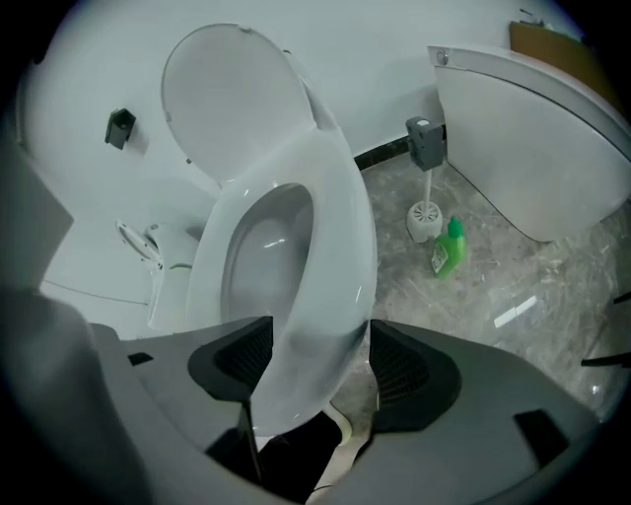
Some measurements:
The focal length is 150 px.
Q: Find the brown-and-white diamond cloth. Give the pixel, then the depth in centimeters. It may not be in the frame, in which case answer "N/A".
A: N/A
Q: Need depth of the spot at pixel (393, 294) from the camera. [centimeters] Just the number.
A: 42.9
Q: Find the real distance, not the image one, between the spot at pixel (291, 124) and the white toilet brush holder located at (424, 215). [centimeters] Just the number. It may not be in the frame, in which case answer "N/A".
A: 44.3
Q: Which one is more in the foreground, the spot at pixel (378, 189) or the spot at pixel (214, 123)?
A: spot at pixel (214, 123)
